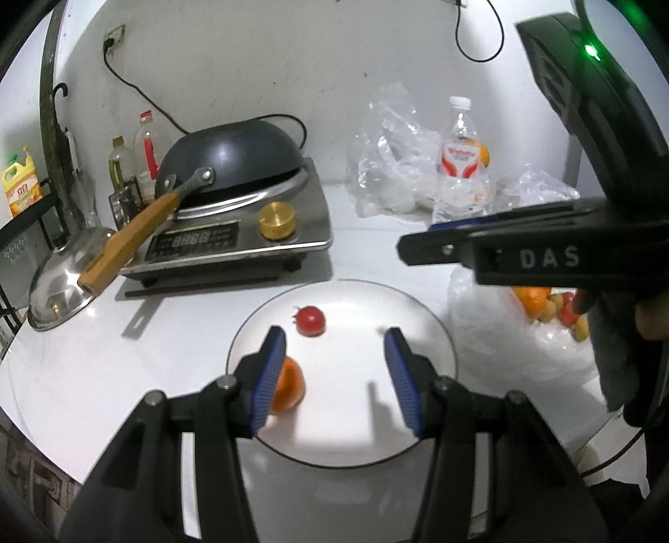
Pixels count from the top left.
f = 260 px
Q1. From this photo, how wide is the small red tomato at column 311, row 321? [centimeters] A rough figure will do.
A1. ~3cm

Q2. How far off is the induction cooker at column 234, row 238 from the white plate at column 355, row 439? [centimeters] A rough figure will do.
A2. ~22cm

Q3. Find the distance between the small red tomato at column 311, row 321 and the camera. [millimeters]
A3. ~219mm

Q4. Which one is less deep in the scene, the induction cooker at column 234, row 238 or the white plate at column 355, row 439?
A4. the white plate

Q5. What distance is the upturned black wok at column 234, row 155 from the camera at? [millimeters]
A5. ~341mm

